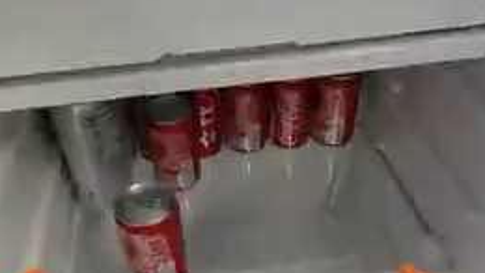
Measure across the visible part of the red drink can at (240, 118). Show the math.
Physical size ≈ 5.8 cm
Edge pixels: (222, 118), (269, 118)
Apparent size = 269 - 222 = 47 px
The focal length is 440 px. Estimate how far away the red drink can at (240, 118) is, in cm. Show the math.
Distance = focal length * physical size / apparent size = 440 * 5.8 / 47 = 54.3 cm
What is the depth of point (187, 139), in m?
0.491
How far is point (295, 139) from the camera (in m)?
0.578
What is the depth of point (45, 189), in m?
0.428
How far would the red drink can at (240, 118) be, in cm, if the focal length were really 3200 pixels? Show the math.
Distance = focal length * physical size / apparent size = 3200 * 5.8 / 47 = 394.9 cm
